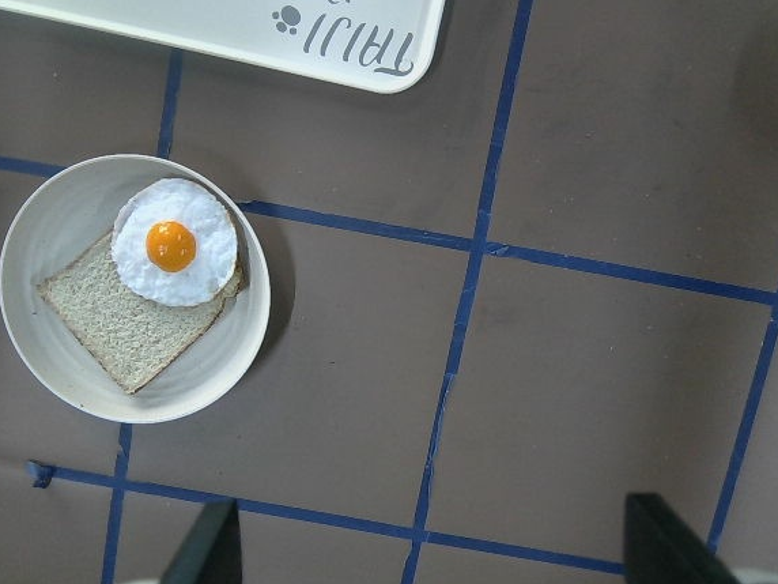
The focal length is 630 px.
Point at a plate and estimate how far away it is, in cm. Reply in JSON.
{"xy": [74, 207], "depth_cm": 47.2}
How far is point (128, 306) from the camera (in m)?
0.476
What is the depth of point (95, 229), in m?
0.484
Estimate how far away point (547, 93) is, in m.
0.471
